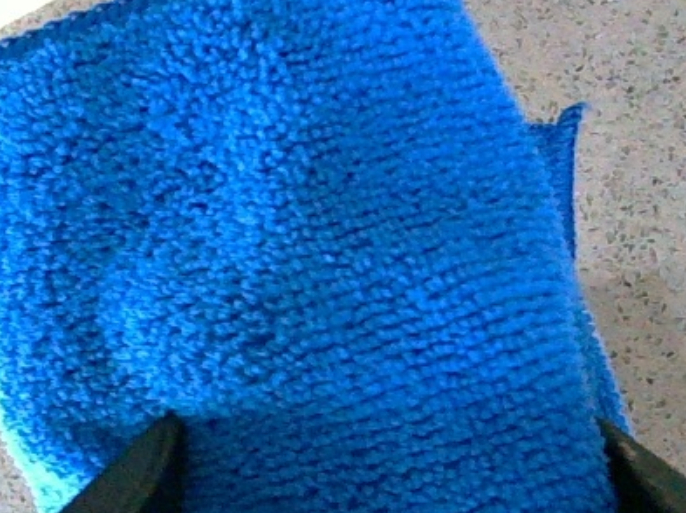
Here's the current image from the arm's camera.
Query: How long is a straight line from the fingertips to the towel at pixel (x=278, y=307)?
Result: The straight-line distance between the gripper tips and the towel at pixel (x=278, y=307) is 27 mm.
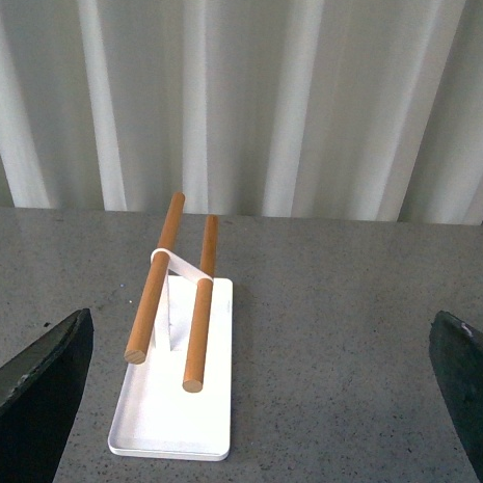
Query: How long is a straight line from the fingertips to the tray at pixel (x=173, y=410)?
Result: The straight-line distance between the gripper tips and the tray at pixel (x=173, y=410) is 318 mm.
